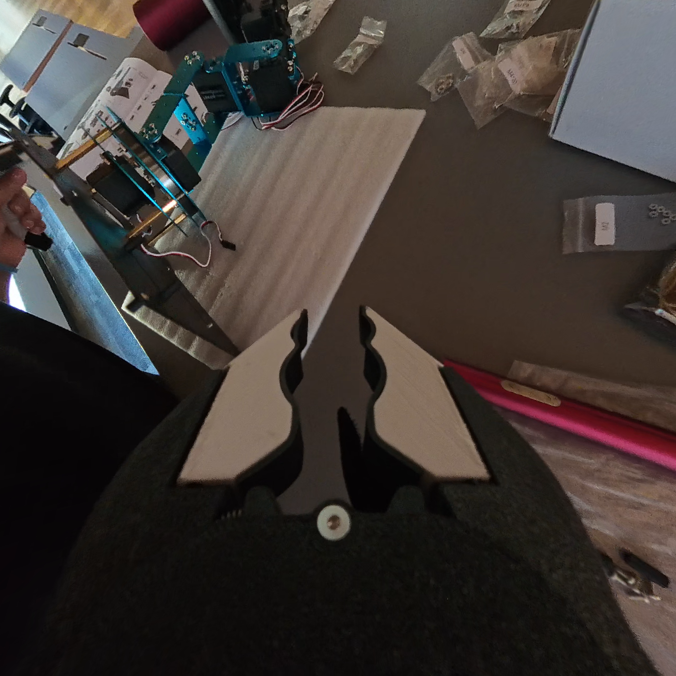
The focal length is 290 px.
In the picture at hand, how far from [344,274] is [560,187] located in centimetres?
17.3

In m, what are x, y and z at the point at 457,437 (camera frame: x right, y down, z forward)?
(0.030, 0.025, 0.071)

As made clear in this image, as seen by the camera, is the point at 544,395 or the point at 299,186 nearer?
the point at 544,395

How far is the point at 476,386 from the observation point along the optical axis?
7.31 inches

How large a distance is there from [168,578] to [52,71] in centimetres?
379.6

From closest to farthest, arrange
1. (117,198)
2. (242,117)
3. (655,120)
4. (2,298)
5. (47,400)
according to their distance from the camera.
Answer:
(655,120) < (47,400) < (117,198) < (242,117) < (2,298)

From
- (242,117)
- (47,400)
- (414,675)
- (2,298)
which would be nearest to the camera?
(414,675)

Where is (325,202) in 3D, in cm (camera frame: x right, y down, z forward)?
(-1.2, -13.6, 28.9)

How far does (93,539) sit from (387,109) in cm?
36.9

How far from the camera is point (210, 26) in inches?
18.79

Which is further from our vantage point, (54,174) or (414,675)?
(54,174)

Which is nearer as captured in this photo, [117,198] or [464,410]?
[464,410]

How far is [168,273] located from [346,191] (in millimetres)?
185

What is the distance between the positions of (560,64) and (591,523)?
1.077ft

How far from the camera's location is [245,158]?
35.2 centimetres

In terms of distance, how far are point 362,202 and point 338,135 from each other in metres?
0.09

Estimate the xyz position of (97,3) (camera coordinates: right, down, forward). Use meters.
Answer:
(-3.080, -4.286, 3.680)

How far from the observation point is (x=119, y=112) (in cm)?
51.5

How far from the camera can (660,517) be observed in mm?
151

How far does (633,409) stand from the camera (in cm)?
16.5

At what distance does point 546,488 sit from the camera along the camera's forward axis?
61 mm

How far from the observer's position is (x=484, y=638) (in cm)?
3.9

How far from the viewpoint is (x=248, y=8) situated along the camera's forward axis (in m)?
0.41
